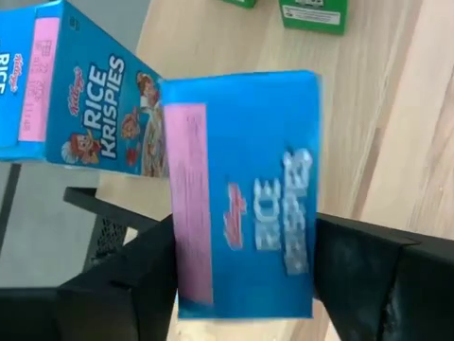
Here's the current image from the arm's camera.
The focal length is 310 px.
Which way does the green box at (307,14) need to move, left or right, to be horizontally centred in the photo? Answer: left
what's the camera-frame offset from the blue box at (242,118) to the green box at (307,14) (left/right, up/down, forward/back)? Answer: right by 53 millimetres / up by 86 millimetres / forward by 112 millimetres
